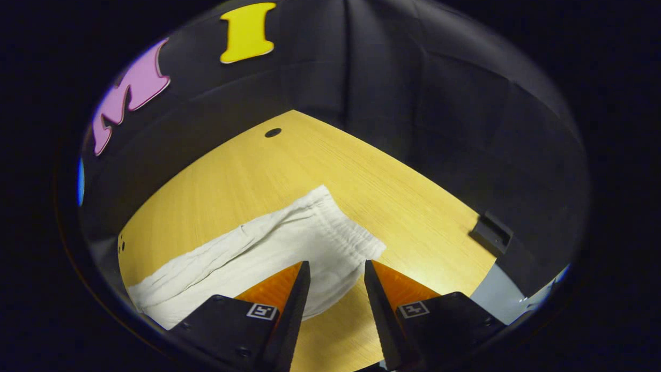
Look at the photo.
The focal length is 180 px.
[request] how far is it the table @ (407, 207) to the trousers @ (246, 260)
In cm, please.
[reply] That's roughly 25.2 cm.
[request] what is distance of the table @ (407, 207) to the camera
In cm, please.
[reply] The depth is 23.4 cm.
[request] what is distance of the trousers @ (246, 260) to the camera
In cm, please.
[reply] 20.7 cm, roughly.
[request] How much depth separates the spot at (377, 236) from the spot at (201, 178) (cm)?
[reply] Around 18.6 cm, I think.
[request] From this vantage point, how far off is the spot at (388, 296) (cm)?
[reply] Somewhere near 7.6 cm.
